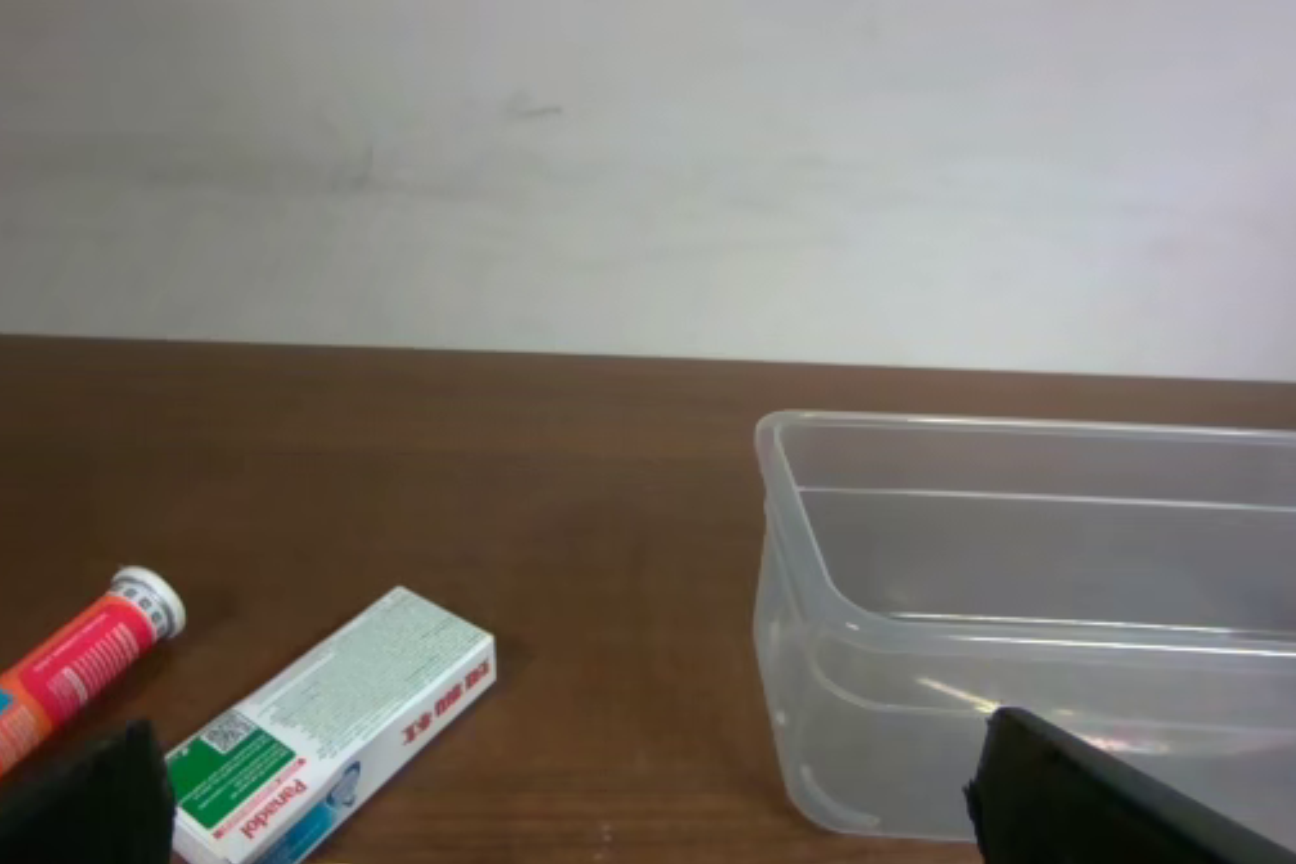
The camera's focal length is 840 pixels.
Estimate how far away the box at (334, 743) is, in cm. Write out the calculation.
Actual size ≈ 5.4 cm
Edge pixels: (280, 673), (372, 793)
Apparent size = √((372 - 280)² + (793 - 673)²) = 151 px
Depth = focal length · actual size / apparent size = 840 · 5.4 / 151 = 30.0 cm
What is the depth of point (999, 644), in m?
0.225
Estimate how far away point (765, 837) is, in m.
0.282
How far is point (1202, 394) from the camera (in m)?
0.607
